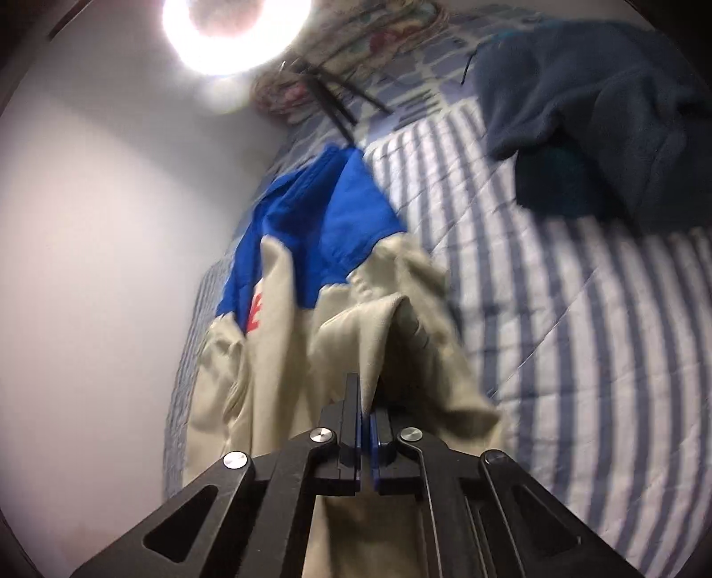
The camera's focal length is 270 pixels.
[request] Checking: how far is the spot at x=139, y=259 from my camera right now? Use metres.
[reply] Around 0.500 m.
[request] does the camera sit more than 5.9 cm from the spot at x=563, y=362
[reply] Yes.
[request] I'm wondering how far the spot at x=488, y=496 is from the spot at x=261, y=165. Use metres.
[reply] Somewhere around 1.006 m.
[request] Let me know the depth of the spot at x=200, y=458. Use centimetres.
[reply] Close to 25.2 cm.
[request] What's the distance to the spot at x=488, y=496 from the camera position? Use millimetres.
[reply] Depth: 49 mm.
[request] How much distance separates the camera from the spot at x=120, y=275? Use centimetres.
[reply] Roughly 45.7 cm from the viewpoint.
